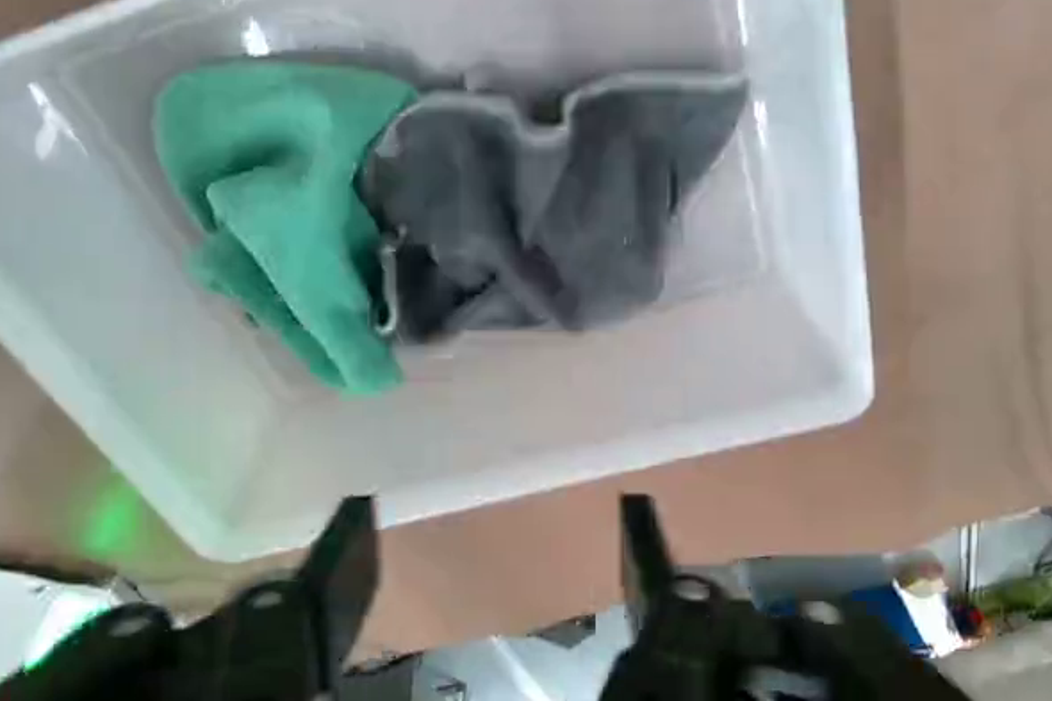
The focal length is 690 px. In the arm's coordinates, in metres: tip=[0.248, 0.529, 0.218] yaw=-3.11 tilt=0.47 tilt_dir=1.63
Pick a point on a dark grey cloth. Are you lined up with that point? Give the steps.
Dark grey cloth: at (528, 223)
Spot straight below the gripper: (515, 180)
Offset right in the image ≈ 0.005 m
Offset up in the image ≈ -0.019 m
Image right, in the arm's axes = (cos(yaw), sin(yaw)) = (cos(-3.11), sin(-3.11)) = (-1.000, -0.032)
Image up, in the arm's axes = (-sin(yaw), cos(yaw)) = (0.032, -1.000)
Move = offset right · image right + offset up · image up = 0.005 · (-1.000, -0.032) + (-0.019) · (0.032, -1.000) = (-0.006, 0.019) m
Goal = tip + move = (0.248, 0.529) + (-0.006, 0.019) = (0.242, 0.548) m
Distance to move = √((-0.006)² + 0.019²) = 0.01992 m
Lined up (within 0.02 m)? 0.01992 < 0.02, so yes
